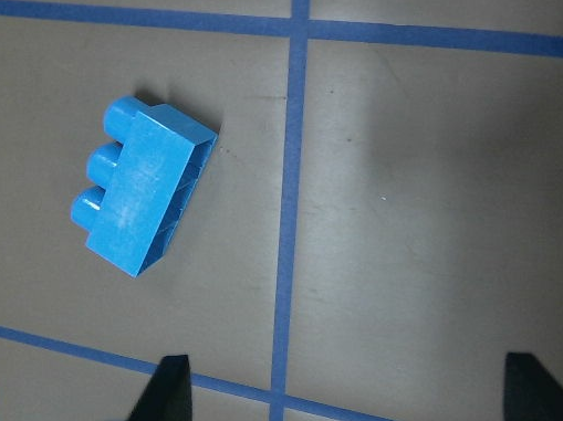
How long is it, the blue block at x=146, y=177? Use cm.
9.8
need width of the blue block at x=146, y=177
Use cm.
6.1
